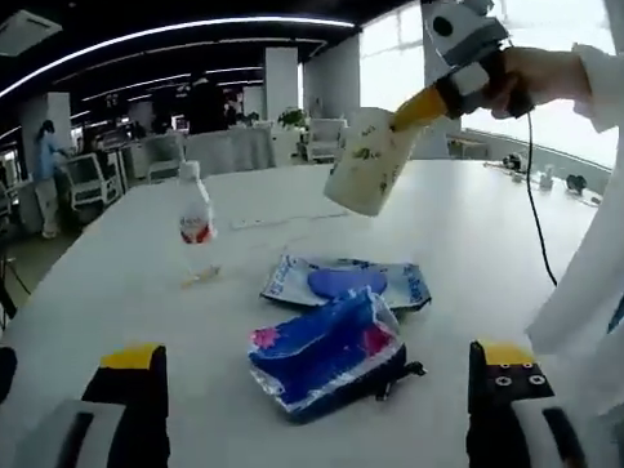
- If the photo were flipped vertically, which side would the small plastic bottle at (199, 231) be on, left or right?
- Left.
- When passing the blue tissue packet at (339, 353) over to the small plastic bottle at (199, 231), does the object travel rightward in the photo?
- No.
- Would a robot that believes the blue tissue packet at (339, 353) is further left than the thin white strip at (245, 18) in this view be mistaken?
- Yes.
- Sorting objects by depth in ascending order, with depth measured from the camera, which comes last, the thin white strip or the small plastic bottle at (199, 231)?
- The thin white strip.
- If a robot asked for the rightmost of the paper cup and the thin white strip picked the paper cup, did it make a mistake?
- No.
